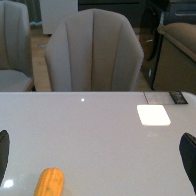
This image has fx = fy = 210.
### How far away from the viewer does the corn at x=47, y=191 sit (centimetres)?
37.7

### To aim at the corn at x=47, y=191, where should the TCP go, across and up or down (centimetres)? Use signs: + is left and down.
6.4, 27.7

